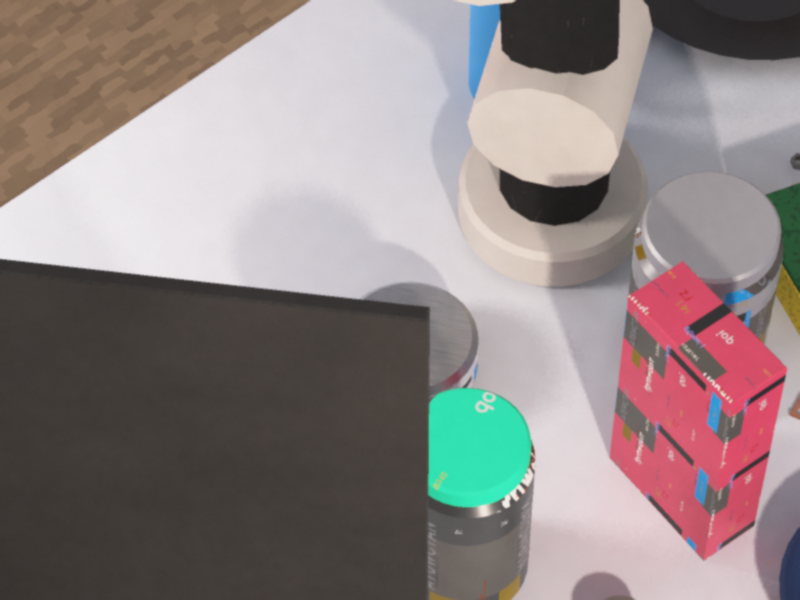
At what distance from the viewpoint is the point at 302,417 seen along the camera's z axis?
124.6 cm

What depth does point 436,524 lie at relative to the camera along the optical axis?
1.498m

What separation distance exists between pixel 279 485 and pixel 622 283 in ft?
1.547

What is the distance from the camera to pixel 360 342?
118.7 centimetres

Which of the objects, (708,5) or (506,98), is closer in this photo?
(506,98)

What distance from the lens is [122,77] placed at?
9.023ft

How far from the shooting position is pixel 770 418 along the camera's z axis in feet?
4.960

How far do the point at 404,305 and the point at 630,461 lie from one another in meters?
0.480

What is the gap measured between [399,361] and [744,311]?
0.449 m

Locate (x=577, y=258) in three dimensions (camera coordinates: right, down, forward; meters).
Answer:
(0.110, -0.026, 1.691)

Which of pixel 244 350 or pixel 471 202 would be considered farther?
pixel 471 202

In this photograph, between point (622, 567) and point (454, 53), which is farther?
point (454, 53)

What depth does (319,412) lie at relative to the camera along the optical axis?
124.1cm

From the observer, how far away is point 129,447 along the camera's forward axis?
1.291 meters

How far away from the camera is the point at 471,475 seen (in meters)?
1.476

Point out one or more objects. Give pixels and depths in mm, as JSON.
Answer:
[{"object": "jar", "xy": [478, 496], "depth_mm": 1471}]

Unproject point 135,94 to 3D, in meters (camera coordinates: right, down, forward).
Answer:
(-0.265, -0.206, 2.738)

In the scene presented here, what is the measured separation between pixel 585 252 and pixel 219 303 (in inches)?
21.64
